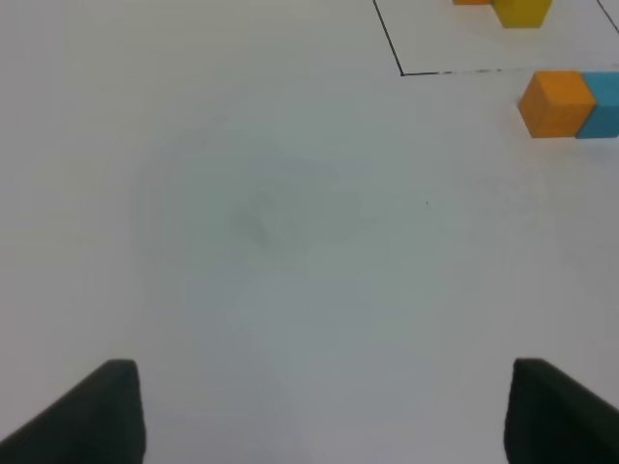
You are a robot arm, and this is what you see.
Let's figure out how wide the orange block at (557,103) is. About 6.1 cm
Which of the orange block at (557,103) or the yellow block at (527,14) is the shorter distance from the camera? The orange block
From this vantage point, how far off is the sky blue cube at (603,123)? About 48.5 cm
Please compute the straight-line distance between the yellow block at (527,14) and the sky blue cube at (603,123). About 15.8 cm
